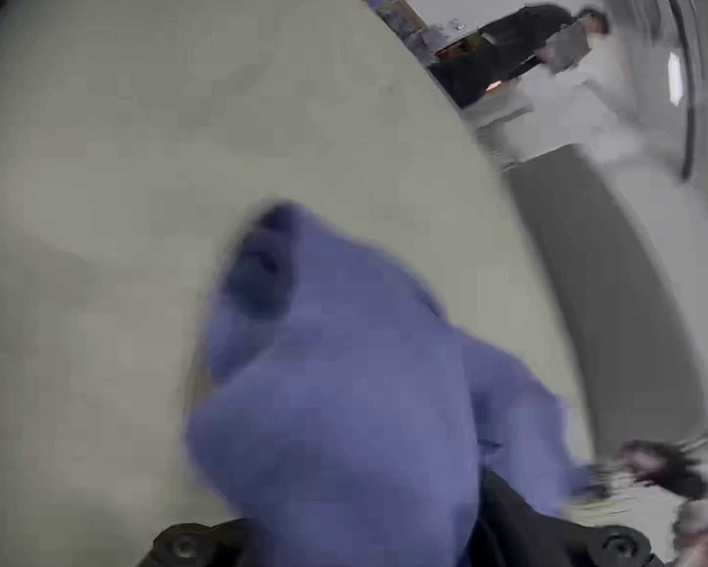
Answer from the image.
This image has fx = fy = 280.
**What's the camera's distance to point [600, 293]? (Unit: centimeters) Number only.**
74

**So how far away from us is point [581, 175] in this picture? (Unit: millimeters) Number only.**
955

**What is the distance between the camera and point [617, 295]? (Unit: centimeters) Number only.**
68

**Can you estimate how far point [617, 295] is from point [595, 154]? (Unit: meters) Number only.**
7.61

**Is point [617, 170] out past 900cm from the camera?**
No

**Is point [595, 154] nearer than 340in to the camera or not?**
Yes

